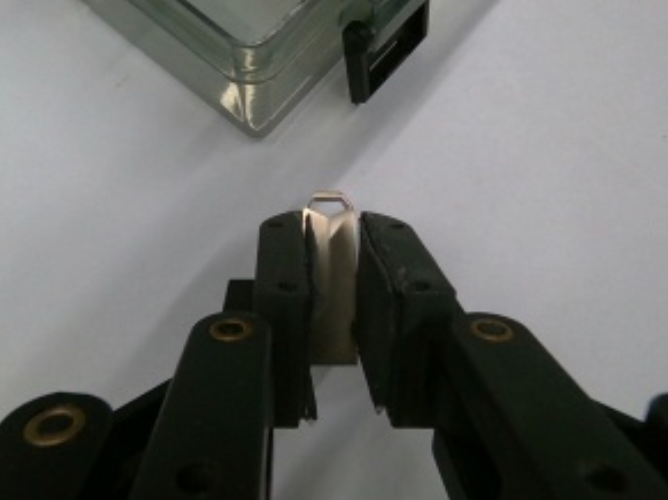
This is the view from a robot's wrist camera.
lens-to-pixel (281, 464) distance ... 108 mm
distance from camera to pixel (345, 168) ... 127 mm
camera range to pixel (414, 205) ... 126 mm
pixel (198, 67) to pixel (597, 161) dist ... 104 mm
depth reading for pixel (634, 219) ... 132 mm
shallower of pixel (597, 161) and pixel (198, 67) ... pixel (198, 67)
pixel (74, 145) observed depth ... 122 mm
